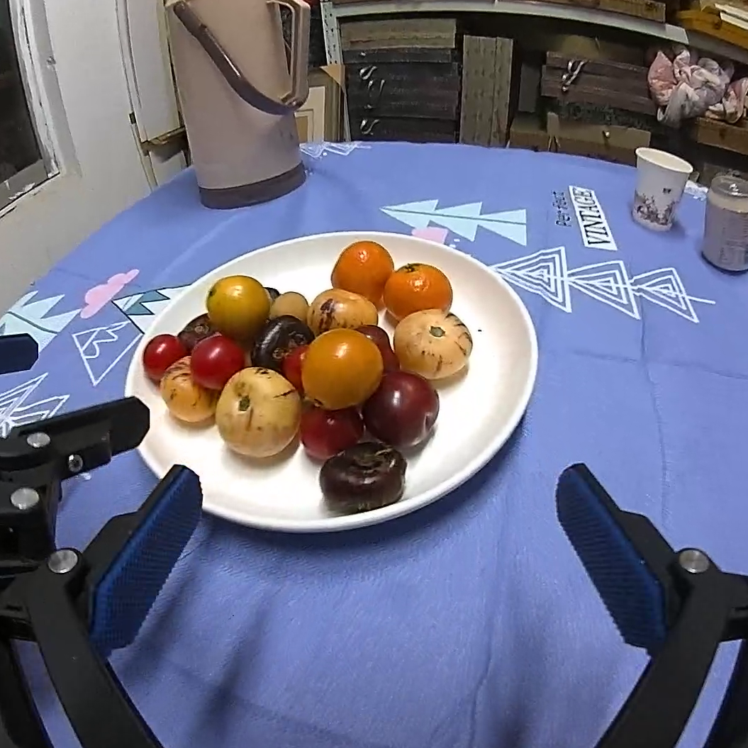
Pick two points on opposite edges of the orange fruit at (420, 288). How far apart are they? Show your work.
Physical span ~ 4.6 cm
Edge pixels: (383, 296), (450, 282)
Span in the image = sqrt((450 - 383)**2 + (296 - 282)**2) = 68 px
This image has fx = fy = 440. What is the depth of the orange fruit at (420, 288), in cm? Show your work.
Depth = focal length * physical span / span in the image = 440 * 4.6 / 68 = 29.8 cm
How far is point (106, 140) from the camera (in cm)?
119.6
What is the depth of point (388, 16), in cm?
112.6
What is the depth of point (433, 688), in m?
0.14
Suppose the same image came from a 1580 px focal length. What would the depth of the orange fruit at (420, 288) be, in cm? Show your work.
Depth = focal length * physical span / span in the image = 1580 * 4.6 / 68 = 106.9 cm
